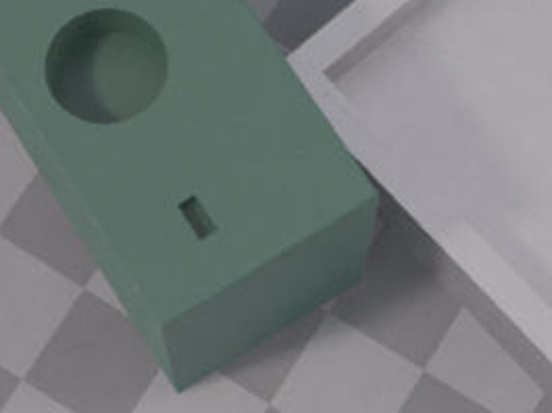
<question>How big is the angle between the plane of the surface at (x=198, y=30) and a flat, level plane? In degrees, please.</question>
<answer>Around 0°.</answer>
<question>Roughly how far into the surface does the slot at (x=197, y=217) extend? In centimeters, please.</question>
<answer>Around 0.4 centimeters.</answer>
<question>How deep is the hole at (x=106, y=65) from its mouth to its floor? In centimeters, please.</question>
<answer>Around 1.2 centimeters.</answer>
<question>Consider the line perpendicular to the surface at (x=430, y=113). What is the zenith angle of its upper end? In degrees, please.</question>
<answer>Around 0°.</answer>
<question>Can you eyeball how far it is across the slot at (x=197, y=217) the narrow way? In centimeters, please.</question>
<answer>Around 0.4 centimeters.</answer>
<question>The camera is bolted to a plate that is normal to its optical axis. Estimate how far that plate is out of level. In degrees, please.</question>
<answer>Around 17°.</answer>
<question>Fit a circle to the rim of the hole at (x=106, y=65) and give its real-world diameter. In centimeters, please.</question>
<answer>Around 2.5 centimeters.</answer>
